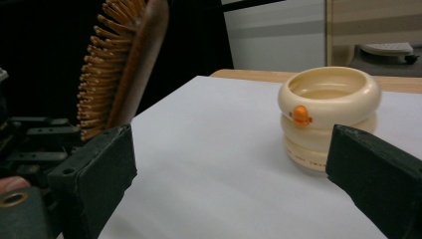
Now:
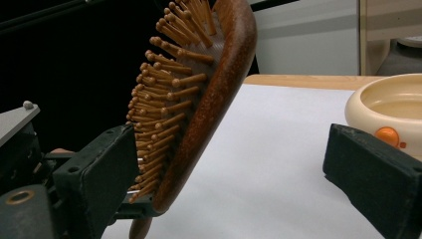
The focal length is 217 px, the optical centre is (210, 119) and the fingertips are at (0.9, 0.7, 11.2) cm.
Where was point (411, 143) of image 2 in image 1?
[318, 119]
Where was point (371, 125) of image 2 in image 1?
[291, 106]
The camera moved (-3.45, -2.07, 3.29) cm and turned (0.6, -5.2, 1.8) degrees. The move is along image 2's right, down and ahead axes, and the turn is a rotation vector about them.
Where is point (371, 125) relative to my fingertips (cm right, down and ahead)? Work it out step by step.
Same point in image 1: (291, 106)
Lens distortion: small
Corrected for the turn = (291, 106) rotated by (-0.6, 5.2, -1.8) degrees = (314, 105)
Shift in x = 314 - 371 = -57 px
Pixels from centre = 314 - 210 = 104 px
Depth = (focal length * move right - pixels from centre * move ahead) / shift = (217 * (-3.45) - 104 * 3.29) / (-57) = (-748.65 - 342.16) / (-57) = -1090.81 / (-57) = 19.1 cm
Right of the camera ≈ 14.4 cm
Down from the camera ≈ 0.6 cm
From the fingertips = (right, down, depth) - fingertips = (14.4, 0.6, 19.1) - (0.9, 0.7, 11.2) = (13.5, -0.1, 7.9) cm
If I closed now, would that point be between the fingertips? no
